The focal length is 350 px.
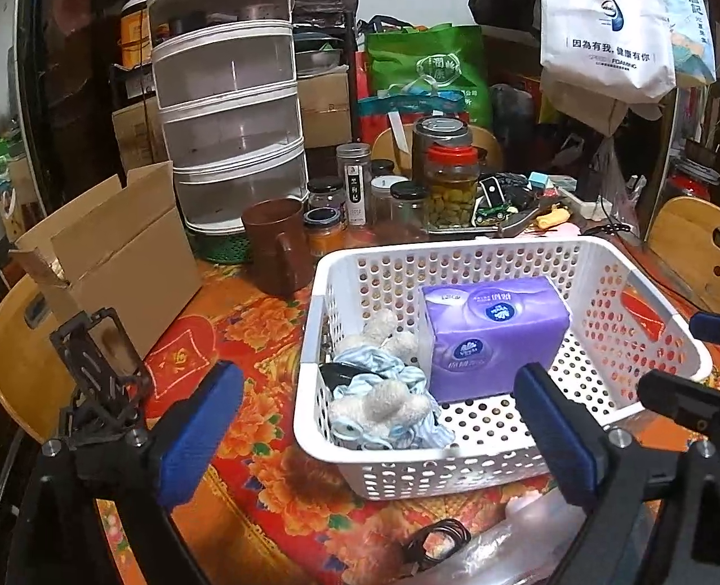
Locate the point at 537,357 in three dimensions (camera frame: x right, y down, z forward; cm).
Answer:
(15.2, 5.8, 26.9)

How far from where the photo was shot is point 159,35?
0.363 metres

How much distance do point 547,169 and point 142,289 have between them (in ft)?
3.566

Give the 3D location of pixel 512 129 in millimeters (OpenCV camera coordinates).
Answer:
(505, -539, 983)

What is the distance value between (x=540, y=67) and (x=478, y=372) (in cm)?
125.0

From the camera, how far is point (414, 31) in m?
0.806

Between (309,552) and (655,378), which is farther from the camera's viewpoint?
(309,552)

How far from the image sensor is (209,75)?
15.11 inches

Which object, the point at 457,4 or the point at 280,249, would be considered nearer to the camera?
the point at 280,249

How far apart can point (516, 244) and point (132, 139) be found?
1.036 metres

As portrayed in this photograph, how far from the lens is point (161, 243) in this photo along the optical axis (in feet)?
1.335

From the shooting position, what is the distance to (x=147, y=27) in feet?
2.205

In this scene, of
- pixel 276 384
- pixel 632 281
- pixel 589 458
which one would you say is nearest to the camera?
pixel 589 458

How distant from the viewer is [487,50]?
92.9cm

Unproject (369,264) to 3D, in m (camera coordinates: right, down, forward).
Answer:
(0.009, -0.027, 0.331)

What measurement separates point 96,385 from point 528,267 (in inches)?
18.25

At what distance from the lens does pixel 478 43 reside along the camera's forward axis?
819 millimetres

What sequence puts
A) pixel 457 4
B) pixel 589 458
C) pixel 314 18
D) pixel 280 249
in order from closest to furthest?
1. pixel 589 458
2. pixel 280 249
3. pixel 314 18
4. pixel 457 4

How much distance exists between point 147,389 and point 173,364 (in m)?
0.052

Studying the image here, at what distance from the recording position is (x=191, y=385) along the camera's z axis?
358mm

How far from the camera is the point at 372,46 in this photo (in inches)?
34.60

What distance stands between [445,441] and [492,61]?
1.218 meters

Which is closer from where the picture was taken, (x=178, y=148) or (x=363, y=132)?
(x=178, y=148)
